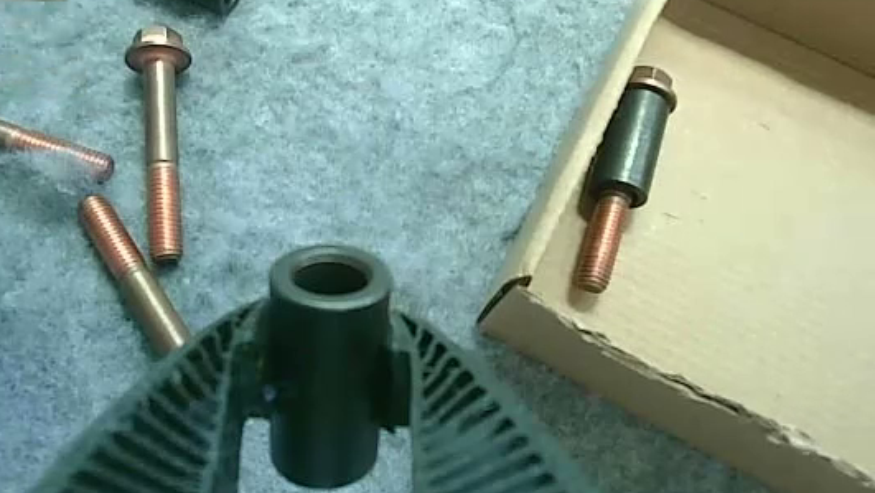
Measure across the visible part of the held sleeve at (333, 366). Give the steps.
Actual size ≈ 2.0 cm
Opposite edges: (263, 373), (391, 361)
Size in the image = √((391 − 263)² + (373 − 361)²) = 129 px
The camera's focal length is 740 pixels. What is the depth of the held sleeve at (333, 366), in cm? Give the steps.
Depth = focal length × actual size ÷ size in the image = 740 × 2.0 ÷ 129 = 11.5 cm
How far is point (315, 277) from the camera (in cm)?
12.4
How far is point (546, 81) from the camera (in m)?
0.25
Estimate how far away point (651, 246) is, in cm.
23.0
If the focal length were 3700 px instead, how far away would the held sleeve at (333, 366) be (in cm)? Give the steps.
Depth = focal length × actual size ÷ size in the image = 3700 × 2.0 ÷ 129 = 57.4 cm
